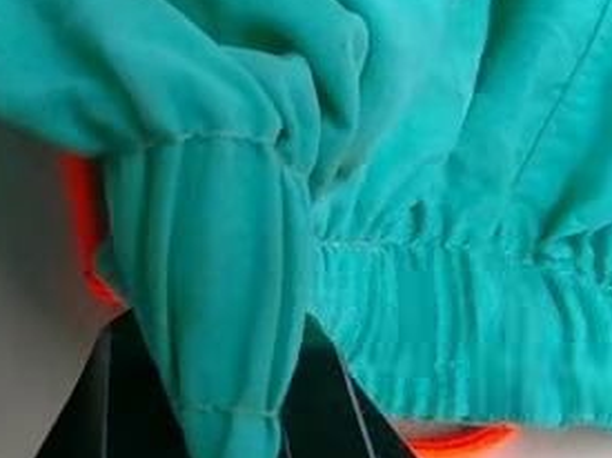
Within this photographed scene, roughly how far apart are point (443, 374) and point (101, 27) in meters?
0.081

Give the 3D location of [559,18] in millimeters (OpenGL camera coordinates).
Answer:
(39, 33, -146)

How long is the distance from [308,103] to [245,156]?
1.2 centimetres

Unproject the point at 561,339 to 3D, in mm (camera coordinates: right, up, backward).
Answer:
(38, -17, -141)

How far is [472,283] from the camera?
135 mm

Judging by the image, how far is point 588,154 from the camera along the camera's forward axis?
5.76 inches

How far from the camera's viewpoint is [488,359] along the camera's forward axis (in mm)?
134

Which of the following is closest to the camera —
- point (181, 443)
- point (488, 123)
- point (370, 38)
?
point (181, 443)

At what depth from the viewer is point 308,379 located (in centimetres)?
6.9

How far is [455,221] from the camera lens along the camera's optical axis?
5.31 inches

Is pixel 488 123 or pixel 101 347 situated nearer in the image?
pixel 101 347

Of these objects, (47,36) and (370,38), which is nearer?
(47,36)

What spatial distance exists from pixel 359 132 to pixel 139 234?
0.035 metres

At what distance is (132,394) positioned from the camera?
2.51 inches

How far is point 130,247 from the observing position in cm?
6.7

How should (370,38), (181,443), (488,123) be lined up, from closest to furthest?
(181,443) → (370,38) → (488,123)

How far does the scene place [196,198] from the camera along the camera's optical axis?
65 mm

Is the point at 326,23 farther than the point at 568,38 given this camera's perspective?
No

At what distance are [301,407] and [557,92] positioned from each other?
0.313 feet

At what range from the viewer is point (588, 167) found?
14.5 cm

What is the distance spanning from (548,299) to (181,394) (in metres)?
0.091

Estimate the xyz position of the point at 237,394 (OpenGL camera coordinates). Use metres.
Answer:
(-0.005, -0.012, -0.063)
